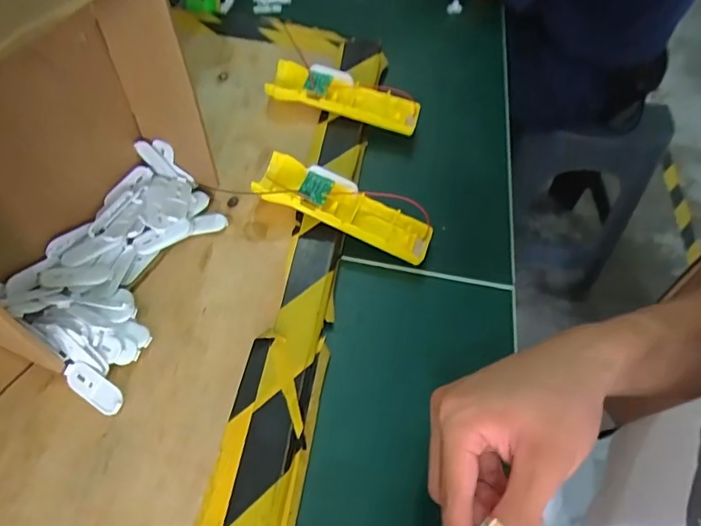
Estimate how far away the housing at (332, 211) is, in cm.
46.5
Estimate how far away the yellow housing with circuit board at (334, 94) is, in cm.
56.0
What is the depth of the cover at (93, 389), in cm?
36.0
